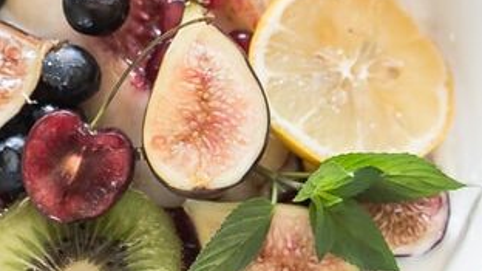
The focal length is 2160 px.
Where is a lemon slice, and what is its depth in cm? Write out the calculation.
Pixel: (349, 70)
Opposite edges: (264, 13), (444, 135)
Span in the image = √((444 - 264)² + (135 - 13)²) = 217 px
Physical span ≈ 5.6 cm
Depth = focal length × physical span / span in the image = 2160 × 5.6 / 217 = 55.7 cm
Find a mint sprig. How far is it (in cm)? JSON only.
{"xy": [326, 217], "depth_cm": 52.9}
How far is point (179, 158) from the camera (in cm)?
53.9
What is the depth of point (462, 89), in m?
0.567
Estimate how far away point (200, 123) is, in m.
0.538
